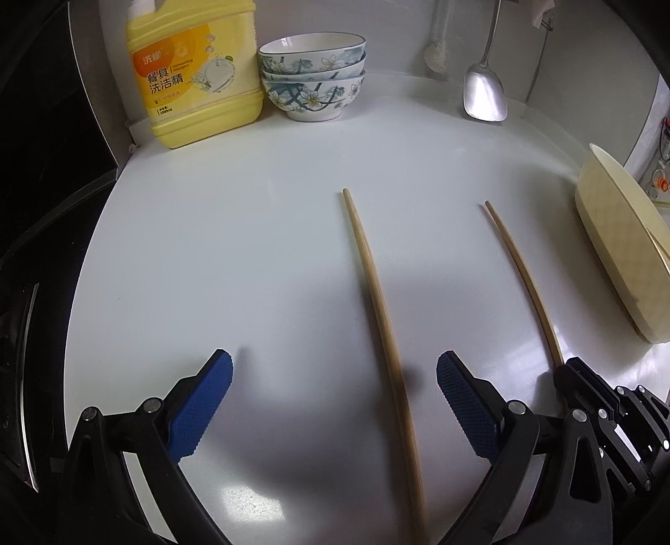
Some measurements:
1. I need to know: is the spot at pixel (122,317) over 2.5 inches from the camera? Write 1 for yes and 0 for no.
1
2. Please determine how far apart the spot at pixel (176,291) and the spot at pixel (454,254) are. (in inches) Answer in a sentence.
The direct distance between the spot at pixel (176,291) and the spot at pixel (454,254) works out to 7.2 inches.
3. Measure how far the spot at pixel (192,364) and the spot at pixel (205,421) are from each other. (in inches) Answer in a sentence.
In the real scene, the spot at pixel (192,364) and the spot at pixel (205,421) are separated by 2.0 inches, point to point.
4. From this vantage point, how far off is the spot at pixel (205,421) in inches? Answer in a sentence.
The range from the camera to the spot at pixel (205,421) is 3.1 inches.
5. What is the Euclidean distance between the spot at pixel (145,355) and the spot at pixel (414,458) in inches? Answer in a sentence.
The actual distance between the spot at pixel (145,355) and the spot at pixel (414,458) is close to 6.2 inches.
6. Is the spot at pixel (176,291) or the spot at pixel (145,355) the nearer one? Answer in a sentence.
For the spot at pixel (176,291) versus the spot at pixel (145,355), closer to the camera is the spot at pixel (145,355).
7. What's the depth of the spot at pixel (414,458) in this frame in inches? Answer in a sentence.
The depth of the spot at pixel (414,458) is 3.8 inches.
